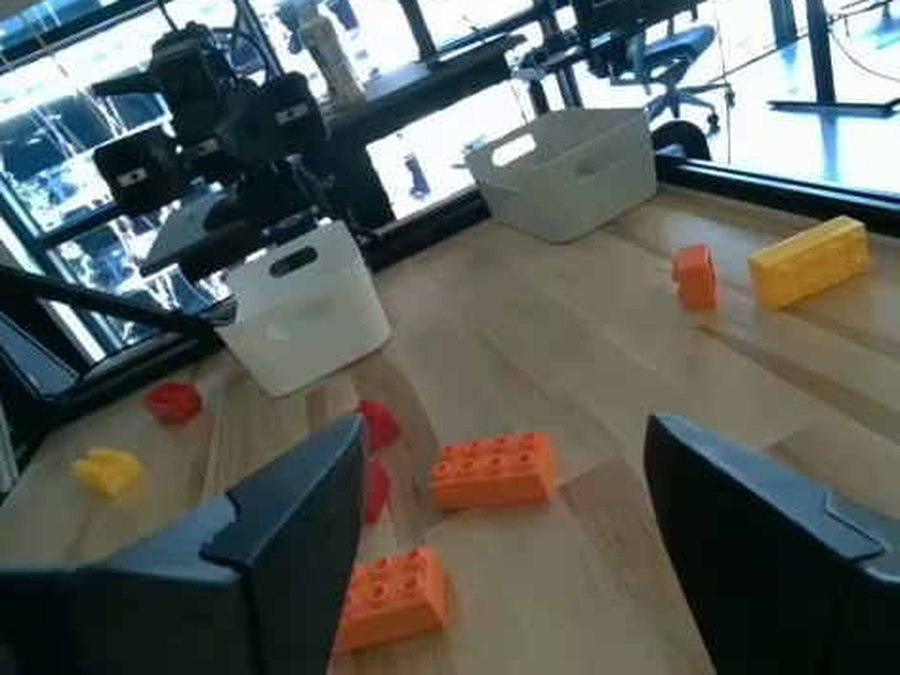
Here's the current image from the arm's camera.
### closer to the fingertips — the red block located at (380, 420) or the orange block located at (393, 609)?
the orange block

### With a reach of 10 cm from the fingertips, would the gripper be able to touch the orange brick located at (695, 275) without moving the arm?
no

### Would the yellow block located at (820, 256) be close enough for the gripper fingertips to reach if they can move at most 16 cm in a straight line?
no

